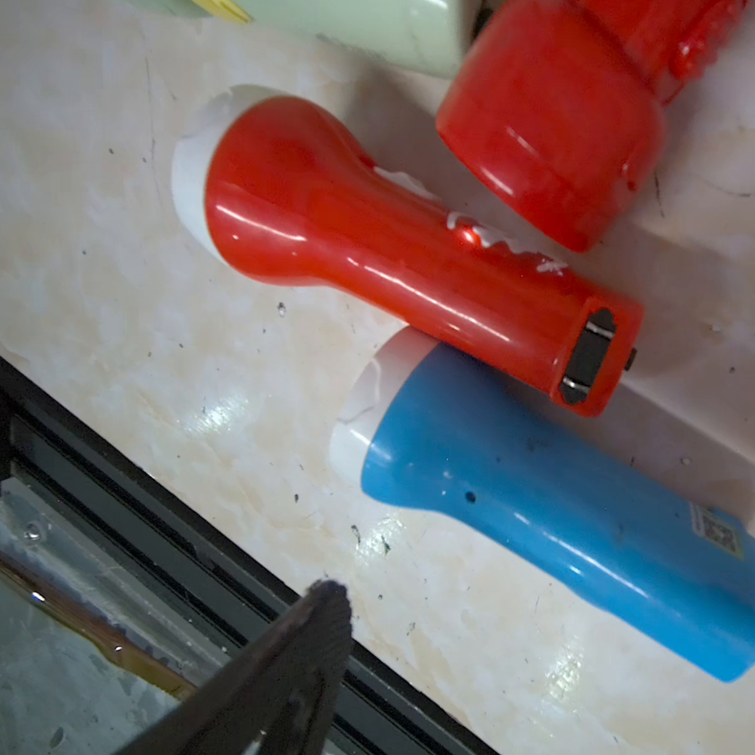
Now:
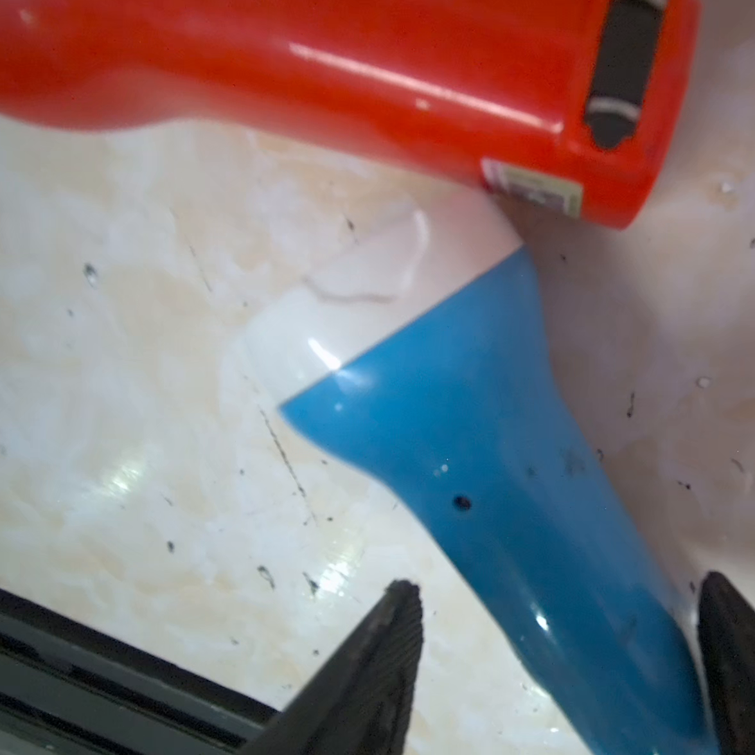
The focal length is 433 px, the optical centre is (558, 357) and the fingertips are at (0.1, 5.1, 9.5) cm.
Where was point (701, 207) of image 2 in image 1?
[696, 337]
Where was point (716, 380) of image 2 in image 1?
[695, 462]
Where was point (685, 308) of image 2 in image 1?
[677, 405]
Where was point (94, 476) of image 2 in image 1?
[256, 439]
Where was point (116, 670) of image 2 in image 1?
[244, 576]
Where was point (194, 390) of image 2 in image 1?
[332, 396]
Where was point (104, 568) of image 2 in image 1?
[250, 502]
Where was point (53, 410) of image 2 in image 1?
[240, 391]
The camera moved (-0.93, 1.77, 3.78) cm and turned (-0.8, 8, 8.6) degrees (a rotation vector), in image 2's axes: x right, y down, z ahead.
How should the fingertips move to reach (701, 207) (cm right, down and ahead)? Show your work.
Match in image 1: (696, 337)
Lens distortion: small
With the camera's turn undone = (696, 337) rotated by (0.8, -8, -8.6) degrees = (627, 316)
Shift in y = 316 - 207 = 109 px
Pixels from centre = 316 - 357 = -41 px
Depth = (focal length * move down - pixels from centre * move ahead) / shift = (433 * 1.77 - (-41) * 3.78) / 109 = (766.41 - (-154.98)) / 109 = 921.39 / 109 = 8.5 cm
Right of the camera: about 2.8 cm
Down from the camera: about -2.7 cm
Offset = (right, down, depth) - fingertips = (2.8, -2.7, 8.5) - (0.1, 5.1, 9.5) = (2.7, -7.8, -1.0) cm
Between the fingers? no
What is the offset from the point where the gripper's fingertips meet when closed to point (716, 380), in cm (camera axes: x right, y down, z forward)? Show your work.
Match in image 1: (695, 462)
Lens distortion: small
With the camera's turn undone = (695, 462) rotated by (0.8, -8, -8.6) degrees = (644, 436)
Shift in x = 644 - 716 = -72 px
Pixels from centre = 644 - 558 = 86 px
Depth = (focal length * move right - pixels from centre * move ahead) / shift = (433 * (-0.93) - 86 * 3.78) / (-72) = (-402.69 - 325.08) / (-72) = -727.77 / (-72) = 10.1 cm
Right of the camera = (x - centre x) * depth / focal length = (716 - 558) * 10.1 / 433 = 3.7 cm
Down from the camera = (y - centre y) * depth / focal length = (380 - 357) * 10.1 / 433 = 0.5 cm
Offset = (right, down, depth) - fingertips = (3.7, 0.5, 10.1) - (0.1, 5.1, 9.5) = (3.6, -4.6, 0.6) cm
Between the fingers? no
